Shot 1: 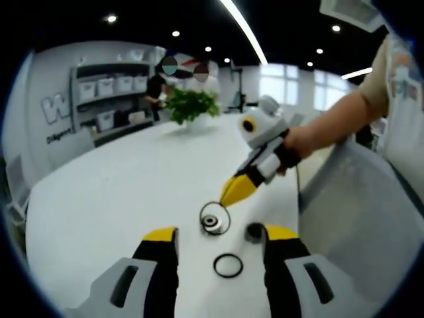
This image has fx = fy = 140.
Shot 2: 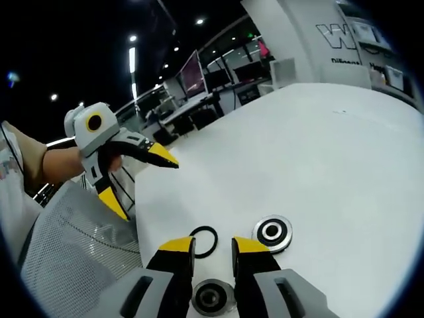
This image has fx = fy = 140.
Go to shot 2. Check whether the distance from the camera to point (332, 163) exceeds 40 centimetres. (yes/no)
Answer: no
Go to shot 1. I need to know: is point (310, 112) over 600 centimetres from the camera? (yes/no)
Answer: no
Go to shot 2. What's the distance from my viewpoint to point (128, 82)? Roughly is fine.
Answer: 299 centimetres
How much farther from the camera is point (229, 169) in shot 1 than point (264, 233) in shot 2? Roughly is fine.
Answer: 34 centimetres
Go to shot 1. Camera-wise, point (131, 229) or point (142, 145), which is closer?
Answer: point (131, 229)
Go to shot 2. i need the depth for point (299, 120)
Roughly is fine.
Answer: 31 centimetres
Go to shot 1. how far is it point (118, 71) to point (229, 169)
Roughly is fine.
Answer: 263 centimetres
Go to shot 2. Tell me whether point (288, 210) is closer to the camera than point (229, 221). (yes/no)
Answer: yes
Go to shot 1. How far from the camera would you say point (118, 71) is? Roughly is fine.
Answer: 160 centimetres
